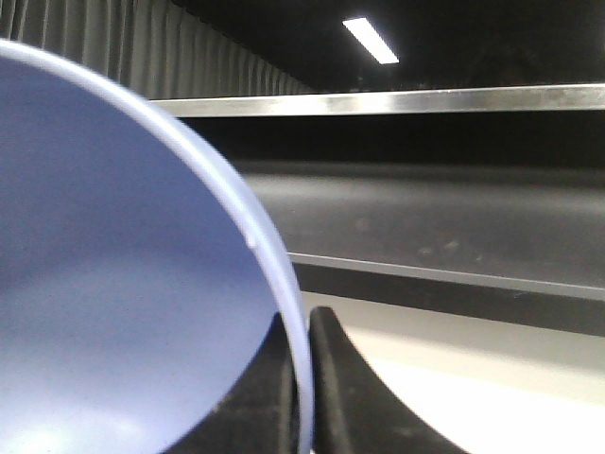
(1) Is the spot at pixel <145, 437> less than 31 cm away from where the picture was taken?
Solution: yes
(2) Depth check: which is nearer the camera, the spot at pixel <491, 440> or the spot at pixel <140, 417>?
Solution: spot at pixel <140, 417>
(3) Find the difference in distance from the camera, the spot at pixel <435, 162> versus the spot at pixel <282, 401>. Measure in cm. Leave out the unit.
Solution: 27.1
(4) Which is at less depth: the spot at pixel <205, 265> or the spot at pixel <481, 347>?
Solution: spot at pixel <205, 265>
